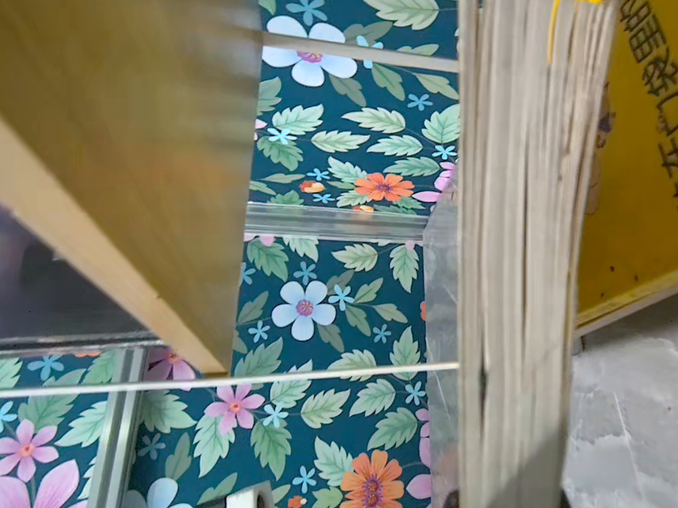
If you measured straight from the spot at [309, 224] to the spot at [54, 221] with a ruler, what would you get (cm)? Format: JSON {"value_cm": 72.2}
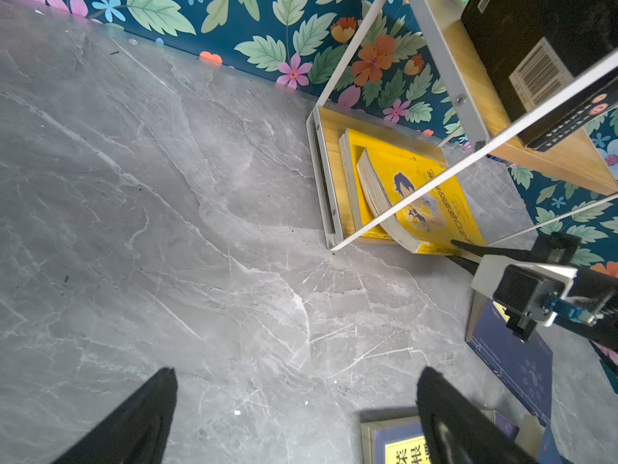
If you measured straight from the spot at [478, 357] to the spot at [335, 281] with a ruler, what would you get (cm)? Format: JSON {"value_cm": 27.3}
